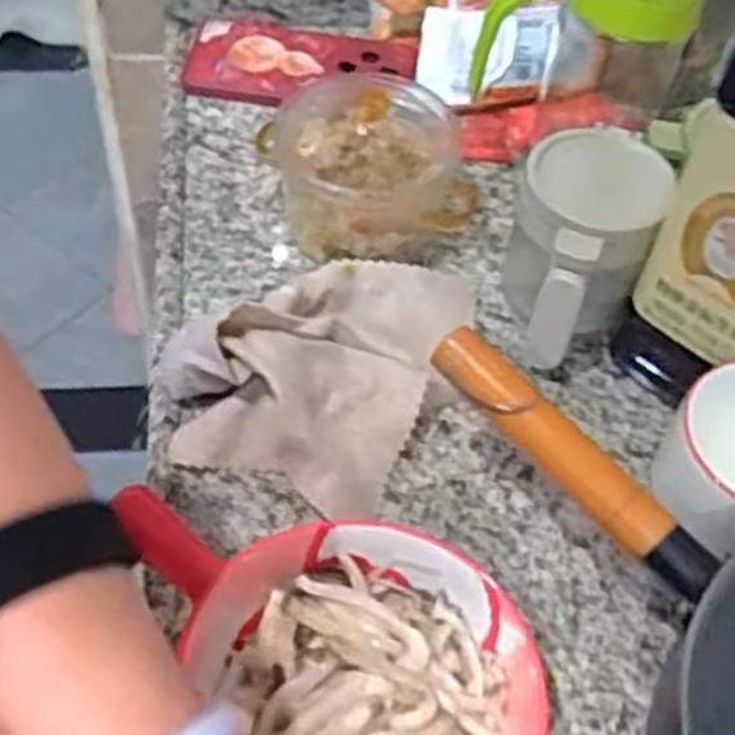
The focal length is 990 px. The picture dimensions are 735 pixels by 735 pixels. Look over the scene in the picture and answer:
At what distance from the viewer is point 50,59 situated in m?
1.752

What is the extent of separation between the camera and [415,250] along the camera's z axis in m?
0.618

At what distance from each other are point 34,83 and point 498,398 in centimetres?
151.0

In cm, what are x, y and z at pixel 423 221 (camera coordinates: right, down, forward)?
(3.2, -8.4, 57.8)

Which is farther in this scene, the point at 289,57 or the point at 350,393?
the point at 289,57

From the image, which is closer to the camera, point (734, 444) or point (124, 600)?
point (124, 600)

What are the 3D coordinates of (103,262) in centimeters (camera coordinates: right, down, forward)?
(-42.6, -17.0, 160.0)

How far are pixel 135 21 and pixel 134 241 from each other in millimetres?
219

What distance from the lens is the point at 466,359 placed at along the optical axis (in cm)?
45.4

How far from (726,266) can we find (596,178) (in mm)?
86

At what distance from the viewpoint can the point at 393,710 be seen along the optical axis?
0.407 metres

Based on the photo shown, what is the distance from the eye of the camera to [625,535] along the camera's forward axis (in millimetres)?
425

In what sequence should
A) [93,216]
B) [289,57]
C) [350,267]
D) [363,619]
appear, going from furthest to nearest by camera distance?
[93,216] → [289,57] → [350,267] → [363,619]

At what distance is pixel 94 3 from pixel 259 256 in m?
0.289

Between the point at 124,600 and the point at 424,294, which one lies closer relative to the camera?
the point at 124,600

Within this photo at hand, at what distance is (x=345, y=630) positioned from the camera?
0.438 meters

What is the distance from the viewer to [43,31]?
1853mm

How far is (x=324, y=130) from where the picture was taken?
60.3 cm

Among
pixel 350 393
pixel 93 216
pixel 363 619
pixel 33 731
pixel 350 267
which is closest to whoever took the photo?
pixel 33 731

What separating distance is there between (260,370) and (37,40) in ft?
5.289

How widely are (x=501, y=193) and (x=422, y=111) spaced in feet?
0.284

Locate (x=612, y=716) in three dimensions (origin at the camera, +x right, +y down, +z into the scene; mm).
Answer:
(112, 159, 454)

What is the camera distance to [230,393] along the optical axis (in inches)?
20.58
